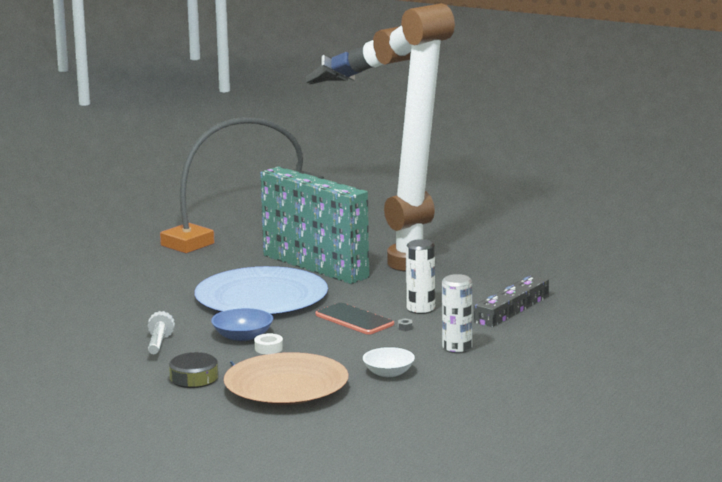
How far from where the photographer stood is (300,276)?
3825mm

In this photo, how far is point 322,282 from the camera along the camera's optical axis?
12.397ft

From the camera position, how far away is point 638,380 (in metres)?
3.343

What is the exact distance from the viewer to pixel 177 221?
4196 millimetres

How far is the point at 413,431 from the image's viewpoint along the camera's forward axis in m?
3.164

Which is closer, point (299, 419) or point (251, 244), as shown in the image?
point (299, 419)

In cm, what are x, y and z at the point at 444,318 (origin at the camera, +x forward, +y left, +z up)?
(346.0, -15.0, -13.8)

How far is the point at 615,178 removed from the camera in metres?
4.425

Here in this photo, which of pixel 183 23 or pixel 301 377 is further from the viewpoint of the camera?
pixel 183 23

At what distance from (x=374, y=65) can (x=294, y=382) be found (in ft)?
2.851

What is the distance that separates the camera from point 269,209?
154.65 inches

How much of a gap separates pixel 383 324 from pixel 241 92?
1754 millimetres

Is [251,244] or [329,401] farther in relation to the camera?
[251,244]

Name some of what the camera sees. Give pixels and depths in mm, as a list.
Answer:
- bowl [242,323]: 3603 mm
- nut [404,324]: 3572 mm

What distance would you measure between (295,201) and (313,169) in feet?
2.211

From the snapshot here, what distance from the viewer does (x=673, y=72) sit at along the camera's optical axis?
17.452 ft

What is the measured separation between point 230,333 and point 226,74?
5.902 feet

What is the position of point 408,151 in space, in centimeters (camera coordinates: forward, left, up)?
(379.1, -9.4, 17.6)
